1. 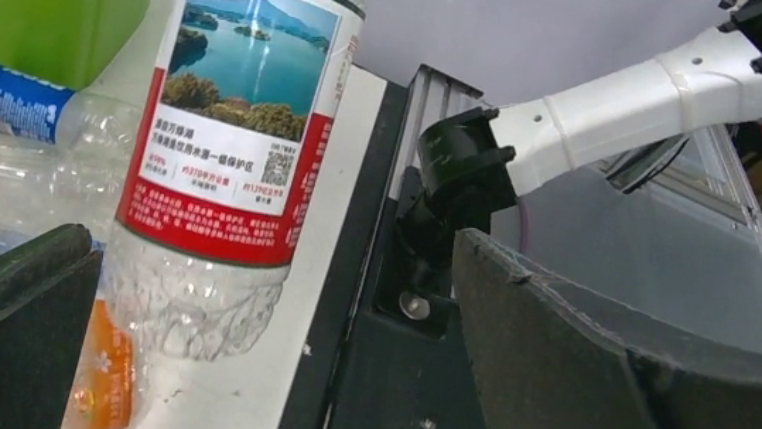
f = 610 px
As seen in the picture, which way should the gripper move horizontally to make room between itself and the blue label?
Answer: right
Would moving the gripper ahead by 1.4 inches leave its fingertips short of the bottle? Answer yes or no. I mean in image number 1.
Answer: Yes.
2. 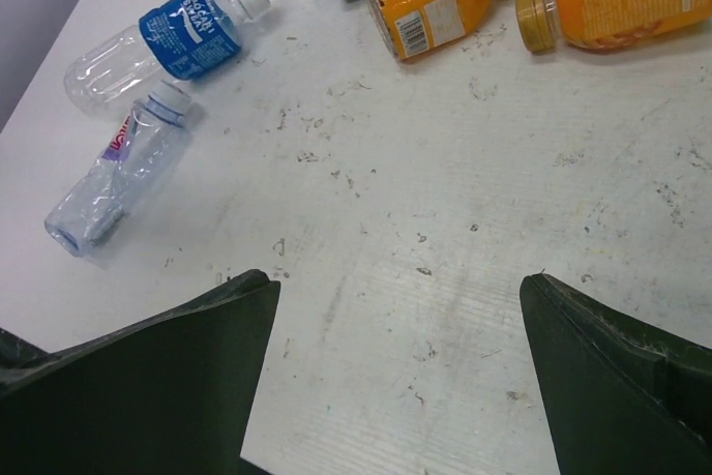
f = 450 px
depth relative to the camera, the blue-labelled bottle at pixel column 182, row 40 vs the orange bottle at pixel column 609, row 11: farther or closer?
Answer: farther
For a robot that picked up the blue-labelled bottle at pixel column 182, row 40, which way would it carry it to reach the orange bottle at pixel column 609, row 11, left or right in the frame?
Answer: right
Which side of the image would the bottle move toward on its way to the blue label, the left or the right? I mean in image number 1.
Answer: left
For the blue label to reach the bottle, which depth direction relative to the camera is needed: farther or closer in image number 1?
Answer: closer
